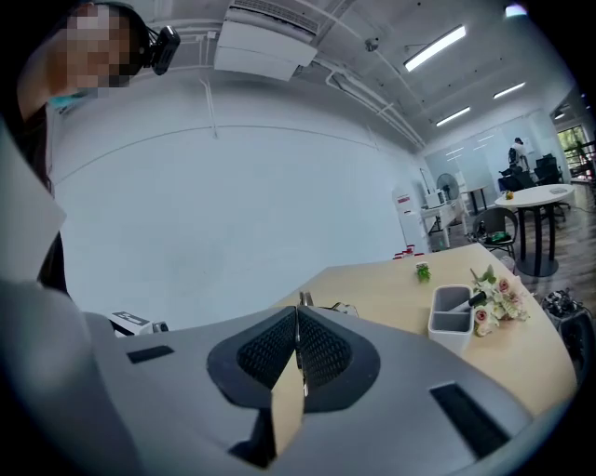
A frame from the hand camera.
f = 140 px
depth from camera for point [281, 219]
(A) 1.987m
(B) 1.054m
B
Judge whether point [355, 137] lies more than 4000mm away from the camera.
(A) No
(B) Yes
A
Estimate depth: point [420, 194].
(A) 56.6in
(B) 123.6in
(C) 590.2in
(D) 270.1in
B
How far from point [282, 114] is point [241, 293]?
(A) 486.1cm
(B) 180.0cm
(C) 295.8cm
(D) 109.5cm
B
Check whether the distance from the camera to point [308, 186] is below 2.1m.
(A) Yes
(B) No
A
